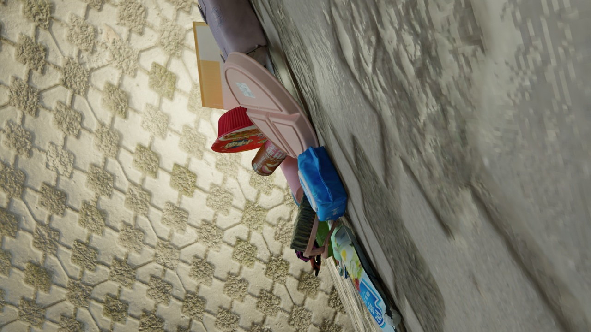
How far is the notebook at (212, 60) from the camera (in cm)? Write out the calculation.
Edge pixels: (193, 22), (221, 108)
Real size across the view ≈ 21.2 cm
Apparent size = √((221 - 193)² + (108 - 22)²) = 90 px
Focal length ≈ 420 px
Distance from the camera = focal length · real size / apparent size = 420 · 21.2 / 90 = 98.9 cm
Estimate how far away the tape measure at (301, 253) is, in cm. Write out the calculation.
Edge pixels: (297, 257), (319, 246)
Real size across the view ≈ 5.8 cm
Apparent size = √((319 - 297)² + (257 - 246)²) = 25 px
Distance from the camera = focal length · real size / apparent size = 420 · 5.8 / 25 = 97.4 cm
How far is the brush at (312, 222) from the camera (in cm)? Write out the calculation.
Edge pixels: (305, 195), (291, 248)
Real size across the view ≈ 9.7 cm
Apparent size = √((305 - 291)² + (248 - 195)²) = 55 px
Distance from the camera = focal length · real size / apparent size = 420 · 9.7 / 55 = 74.1 cm
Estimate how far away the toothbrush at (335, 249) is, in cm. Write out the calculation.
Edge pixels: (337, 222), (340, 276)
Real size across the view ≈ 11.9 cm
Apparent size = √((340 - 337)² + (276 - 222)²) = 54 px
Distance from the camera = focal length · real size / apparent size = 420 · 11.9 / 54 = 92.6 cm
